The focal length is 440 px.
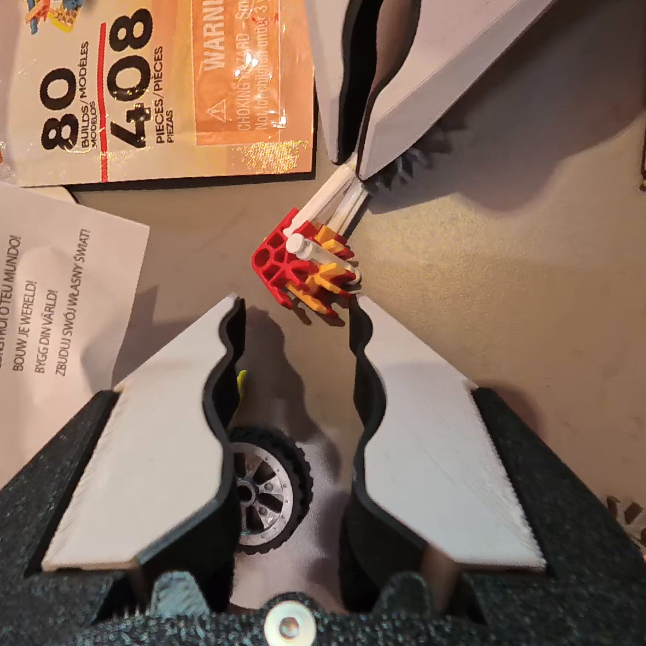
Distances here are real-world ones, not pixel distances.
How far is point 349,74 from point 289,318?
0.264ft

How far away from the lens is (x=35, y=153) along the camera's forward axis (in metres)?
0.183

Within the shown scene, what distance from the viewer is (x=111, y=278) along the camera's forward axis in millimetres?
92

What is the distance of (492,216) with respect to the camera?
14.7 centimetres

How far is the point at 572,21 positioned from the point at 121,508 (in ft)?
0.583

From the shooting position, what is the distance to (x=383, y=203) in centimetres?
15.5

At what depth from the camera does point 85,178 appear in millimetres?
177

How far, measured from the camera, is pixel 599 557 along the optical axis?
6.3 cm

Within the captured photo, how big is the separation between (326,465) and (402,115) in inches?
4.51

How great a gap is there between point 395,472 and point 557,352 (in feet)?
0.302

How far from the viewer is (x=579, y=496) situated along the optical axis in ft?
0.236

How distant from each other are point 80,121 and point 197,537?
178 millimetres

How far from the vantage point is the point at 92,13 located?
0.173 m

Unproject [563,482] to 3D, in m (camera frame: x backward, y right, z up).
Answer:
(-0.074, 0.040, -0.027)

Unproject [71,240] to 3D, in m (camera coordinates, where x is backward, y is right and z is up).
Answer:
(-0.086, -0.050, 0.016)

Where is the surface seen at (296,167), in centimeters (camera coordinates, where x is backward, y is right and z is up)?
(-15.7, -1.0, 5.4)

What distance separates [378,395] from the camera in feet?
0.317
